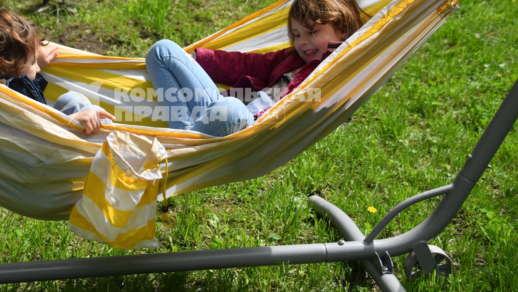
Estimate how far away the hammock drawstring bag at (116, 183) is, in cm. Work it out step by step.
Edges: (120, 130), (120, 249)
True span ≈ 32.9 cm
Span in the image = 249 - 130 = 119 px
Focal length ≈ 530 px
Distance from the camera = focal length * true span / span in the image = 530 * 32.9 / 119 = 146.5 cm
